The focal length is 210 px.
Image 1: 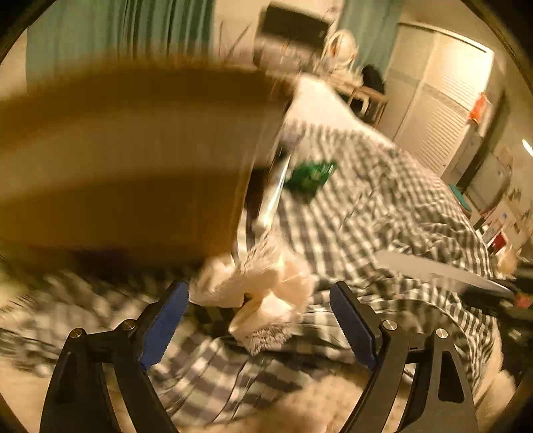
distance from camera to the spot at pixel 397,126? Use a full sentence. The camera sees the spot at pixel 397,126 at a depth of 76.1 inches.
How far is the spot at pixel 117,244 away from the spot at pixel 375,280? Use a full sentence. A straight line from the spot at pixel 117,244 to the spot at pixel 375,280 would be 9.1 inches long.
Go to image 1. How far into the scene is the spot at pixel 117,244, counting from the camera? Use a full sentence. The range from the camera to the spot at pixel 117,244 is 4.2 inches.
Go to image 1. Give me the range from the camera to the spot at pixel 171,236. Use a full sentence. The camera's distance to the spot at pixel 171,236 comes out to 4.6 inches.
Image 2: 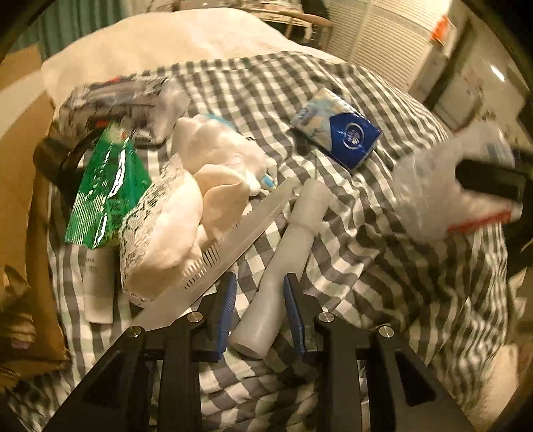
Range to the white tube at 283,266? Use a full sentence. The white tube at 283,266 is at a depth of 4.1 inches.
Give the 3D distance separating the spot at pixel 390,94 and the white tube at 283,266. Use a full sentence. Going straight from the spot at pixel 390,94 to the white tube at 283,266 covers 10.0 inches.
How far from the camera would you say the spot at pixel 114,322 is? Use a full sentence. The spot at pixel 114,322 sits 3.3 inches from the camera.
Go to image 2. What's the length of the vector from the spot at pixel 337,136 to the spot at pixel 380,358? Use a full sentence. Measured in 3D, the distance from the spot at pixel 337,136 to the spot at pixel 380,358 is 6.1 inches.
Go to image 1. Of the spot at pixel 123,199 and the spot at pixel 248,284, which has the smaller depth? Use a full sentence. Of the two, the spot at pixel 123,199 and the spot at pixel 248,284, the one nearest the camera is the spot at pixel 123,199.
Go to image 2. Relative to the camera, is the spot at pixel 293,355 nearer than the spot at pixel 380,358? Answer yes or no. No
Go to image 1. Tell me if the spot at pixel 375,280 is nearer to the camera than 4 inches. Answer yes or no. No
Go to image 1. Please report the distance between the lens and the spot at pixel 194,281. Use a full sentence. Seen from the camera, the spot at pixel 194,281 lies at a depth of 5.6 inches.
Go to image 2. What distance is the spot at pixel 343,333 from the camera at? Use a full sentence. By my estimate, the spot at pixel 343,333 is 2.4 inches from the camera.
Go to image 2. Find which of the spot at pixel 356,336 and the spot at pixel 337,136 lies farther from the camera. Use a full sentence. Of the two, the spot at pixel 356,336 and the spot at pixel 337,136, the farther is the spot at pixel 337,136.
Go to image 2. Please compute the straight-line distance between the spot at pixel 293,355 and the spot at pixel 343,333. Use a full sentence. The vector from the spot at pixel 293,355 to the spot at pixel 343,333 has a length of 1.5 inches.
